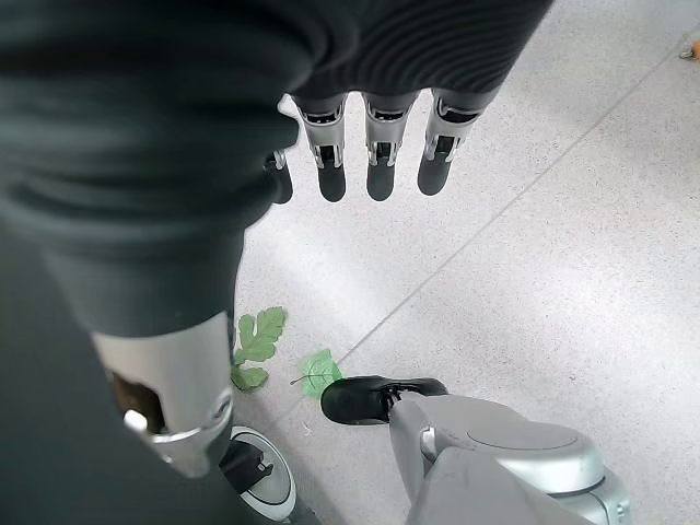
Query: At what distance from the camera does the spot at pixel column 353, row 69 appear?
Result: I'd estimate 3.1 inches.
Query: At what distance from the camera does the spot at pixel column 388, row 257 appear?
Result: I'd estimate 22.9 inches.
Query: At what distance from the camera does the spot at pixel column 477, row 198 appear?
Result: I'd estimate 22.5 inches.
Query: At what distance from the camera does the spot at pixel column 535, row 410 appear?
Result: I'd estimate 19.7 inches.
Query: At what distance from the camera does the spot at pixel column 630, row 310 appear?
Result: I'd estimate 19.7 inches.
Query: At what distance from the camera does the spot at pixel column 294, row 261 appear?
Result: I'd estimate 24.2 inches.
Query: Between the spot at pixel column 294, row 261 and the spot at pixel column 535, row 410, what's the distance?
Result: About 17.3 inches, straight-line.
